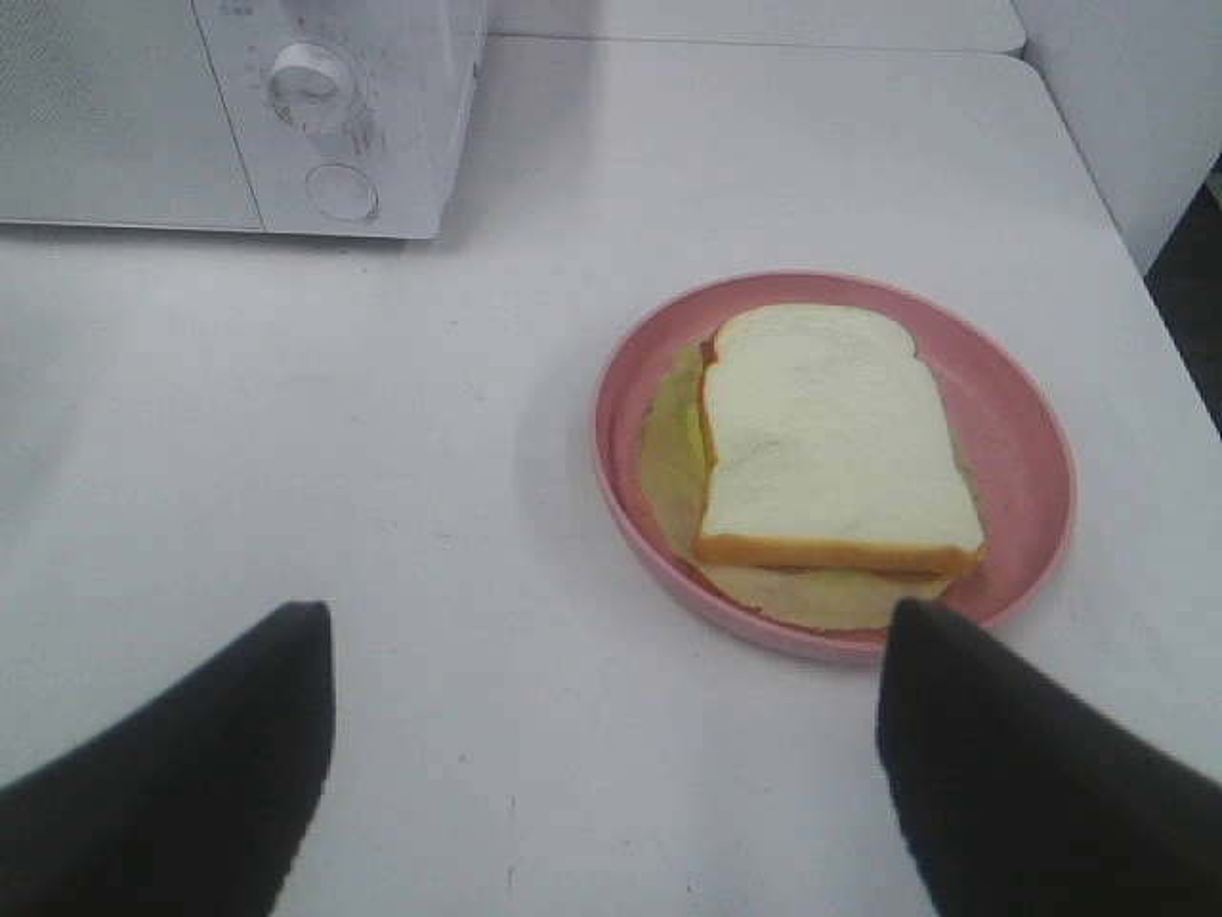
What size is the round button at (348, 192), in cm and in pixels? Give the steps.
True size ≈ 3.5 cm
Edges: (308, 192), (375, 192)
Apparent size = 375 - 308 = 67 px
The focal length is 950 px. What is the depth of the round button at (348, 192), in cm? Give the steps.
Distance = focal length * true size / apparent size = 950 * 3.5 / 67 = 49.6 cm
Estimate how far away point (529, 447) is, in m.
0.453
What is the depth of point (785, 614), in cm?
38.1
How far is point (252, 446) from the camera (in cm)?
44.9
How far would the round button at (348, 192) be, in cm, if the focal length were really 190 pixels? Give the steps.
Distance = focal length * true size / apparent size = 190 * 3.5 / 67 = 9.9 cm
